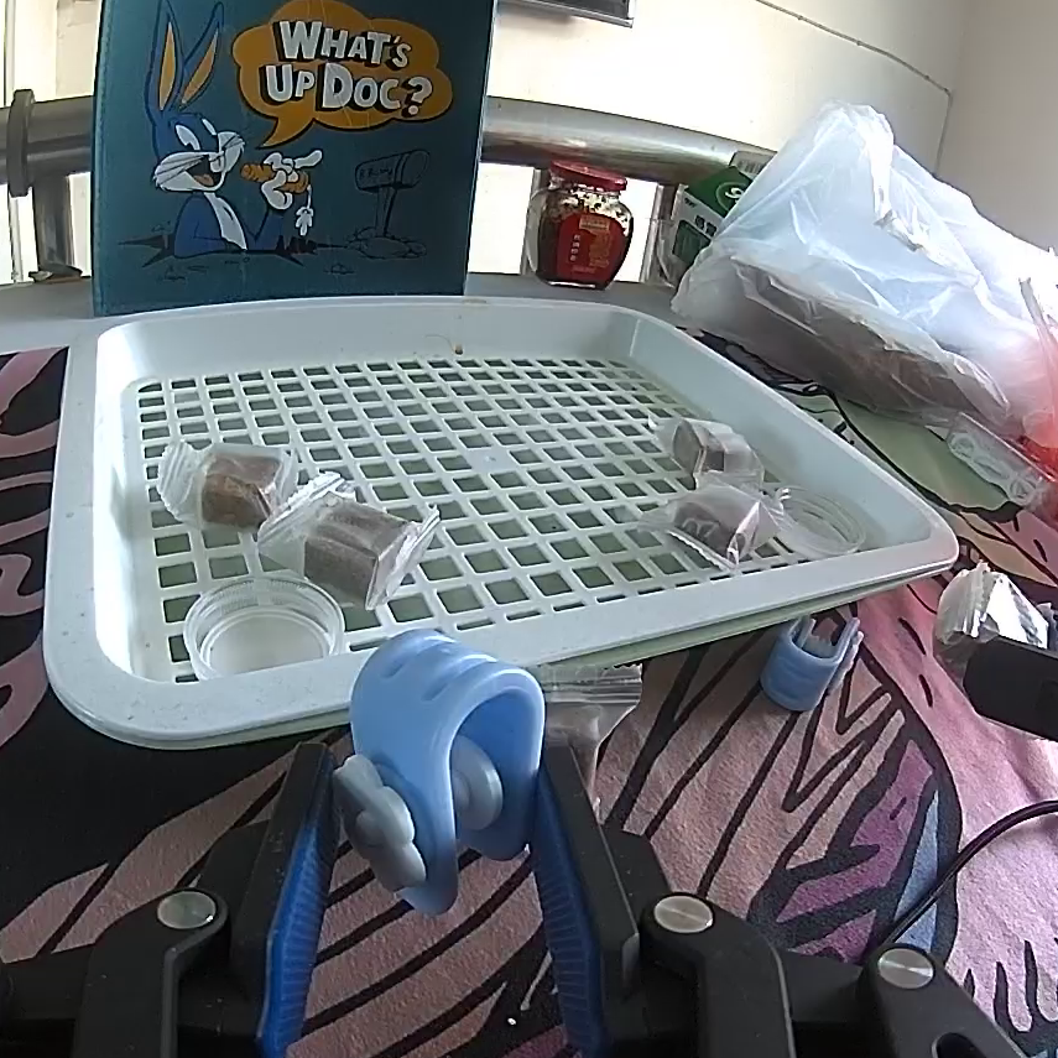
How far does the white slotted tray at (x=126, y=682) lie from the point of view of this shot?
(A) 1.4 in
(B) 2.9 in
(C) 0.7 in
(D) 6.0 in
D
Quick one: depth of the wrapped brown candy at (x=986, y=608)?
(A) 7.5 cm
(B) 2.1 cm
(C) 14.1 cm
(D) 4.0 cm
C
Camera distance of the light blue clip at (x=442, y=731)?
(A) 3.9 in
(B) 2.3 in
A
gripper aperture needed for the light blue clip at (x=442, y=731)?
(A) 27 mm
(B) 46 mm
A
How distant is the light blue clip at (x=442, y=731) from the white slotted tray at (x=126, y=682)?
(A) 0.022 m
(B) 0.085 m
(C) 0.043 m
B
